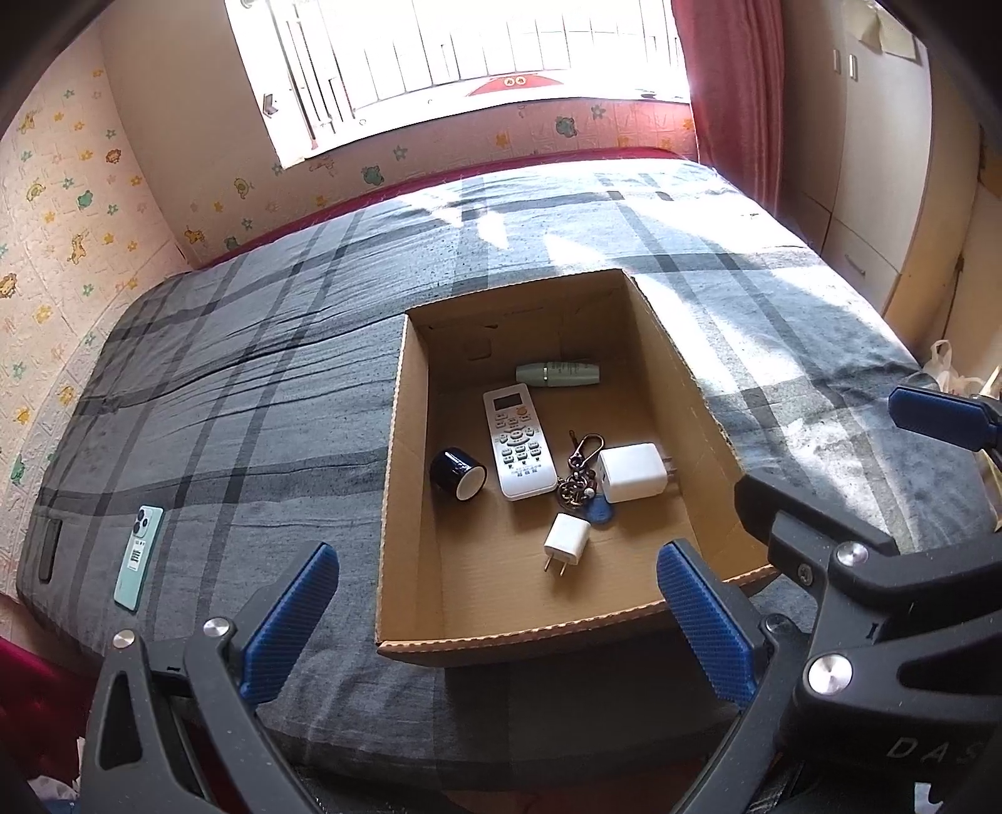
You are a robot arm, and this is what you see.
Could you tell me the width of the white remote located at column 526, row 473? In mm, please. roughly 46 millimeters
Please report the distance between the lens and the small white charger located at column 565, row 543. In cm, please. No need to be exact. It's 27 centimeters away.
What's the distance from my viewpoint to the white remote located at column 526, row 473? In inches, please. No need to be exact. 12 inches or so.
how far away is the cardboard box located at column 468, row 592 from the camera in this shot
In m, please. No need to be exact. The cardboard box located at column 468, row 592 sits about 0.29 meters away.
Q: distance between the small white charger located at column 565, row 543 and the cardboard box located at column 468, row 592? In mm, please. It comes to 87 millimeters.
